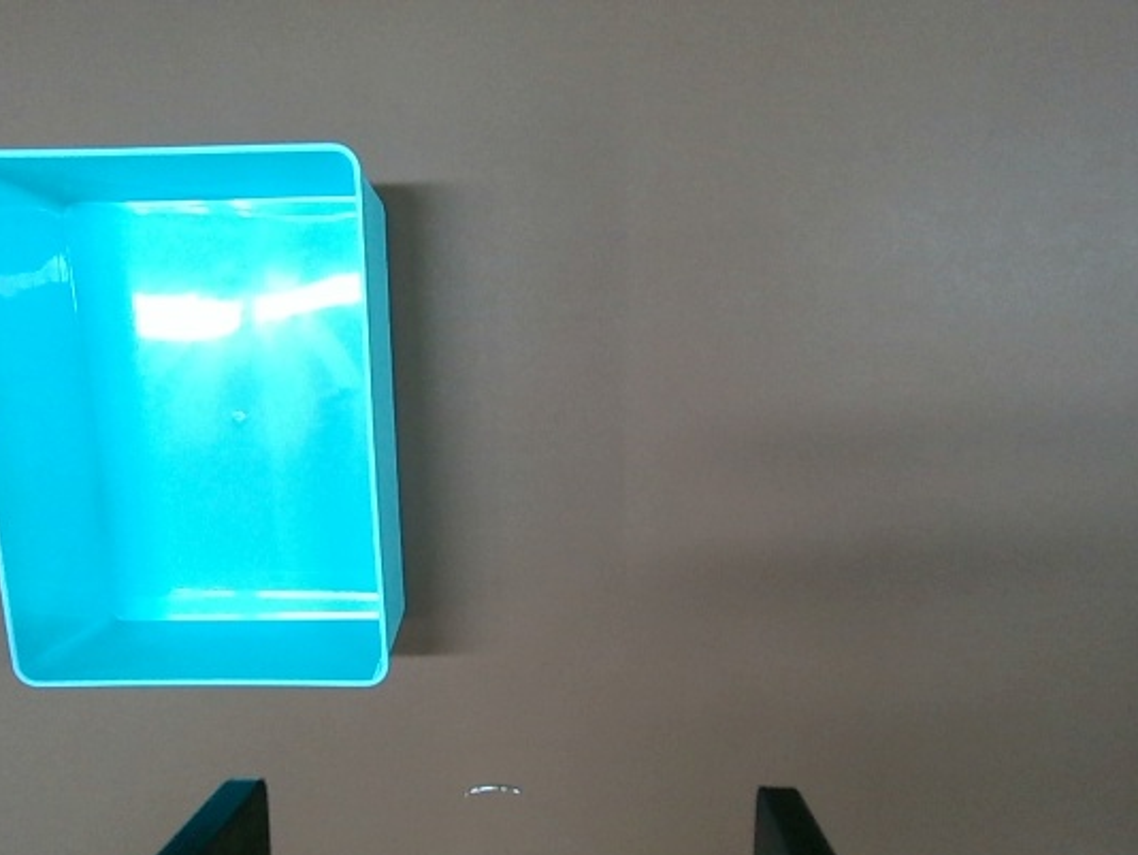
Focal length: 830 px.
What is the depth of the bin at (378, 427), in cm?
49.5
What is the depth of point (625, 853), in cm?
65.3
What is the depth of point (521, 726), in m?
0.632
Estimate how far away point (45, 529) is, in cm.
55.5
